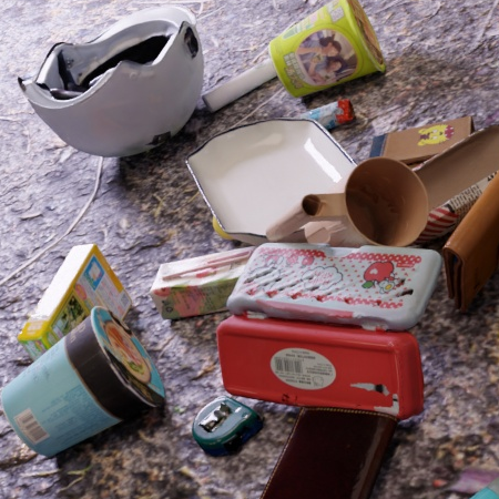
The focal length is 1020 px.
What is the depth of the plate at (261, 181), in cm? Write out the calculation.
Edges: (211, 214), (331, 134)
Physical size ≈ 15.4 cm
Size in pixels = √((331 - 211)² + (214 - 134)²) = 144 px
Depth = focal length × physical size / size in pixels = 1020 × 15.4 / 144 = 109.1 cm
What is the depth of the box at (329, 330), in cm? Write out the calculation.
Edges: (215, 339), (416, 339)
Physical size ≈ 17.2 cm
Size in pixels = 416 - 215 = 201 px
Depth = focal length × physical size / size in pixels = 1020 × 17.2 / 201 = 87.3 cm
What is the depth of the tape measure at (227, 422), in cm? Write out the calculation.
Edges: (203, 451), (250, 407)
Physical size ≈ 5.7 cm
Size in pixels = √((250 - 203)² + (451 - 407)²) = 64 px
Depth = focal length × physical size / size in pixels = 1020 × 5.7 / 64 = 90.8 cm
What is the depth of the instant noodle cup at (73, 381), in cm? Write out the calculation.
Edges: (23, 443), (139, 340)
Physical size ≈ 14.4 cm
Size in pixels = √((139 - 23)² + (443 - 340)²) = 155 px
Depth = focal length × physical size / size in pixels = 1020 × 14.4 / 155 = 94.8 cm
